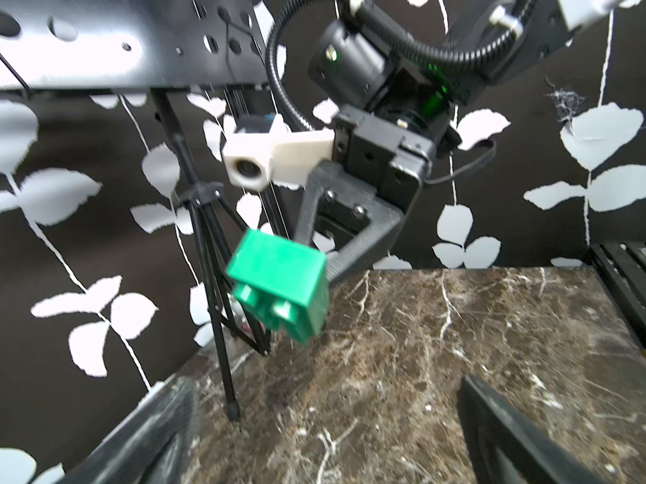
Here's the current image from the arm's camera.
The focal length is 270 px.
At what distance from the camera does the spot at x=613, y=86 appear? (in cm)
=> The spot at x=613, y=86 has a depth from the camera of 43.1 cm.
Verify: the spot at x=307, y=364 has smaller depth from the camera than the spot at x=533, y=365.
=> nope
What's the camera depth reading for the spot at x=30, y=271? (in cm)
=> Measured from the camera, the spot at x=30, y=271 is 40.6 cm away.
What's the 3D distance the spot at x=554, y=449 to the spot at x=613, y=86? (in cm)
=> The straight-line distance between the spot at x=554, y=449 and the spot at x=613, y=86 is 62.0 cm.
